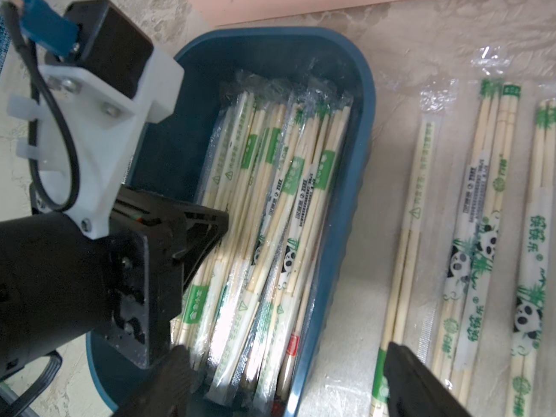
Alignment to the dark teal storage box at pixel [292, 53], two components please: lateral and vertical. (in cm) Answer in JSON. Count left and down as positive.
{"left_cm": -0.1, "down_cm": -8.5}
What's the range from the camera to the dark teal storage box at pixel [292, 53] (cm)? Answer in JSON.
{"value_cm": 19.1}
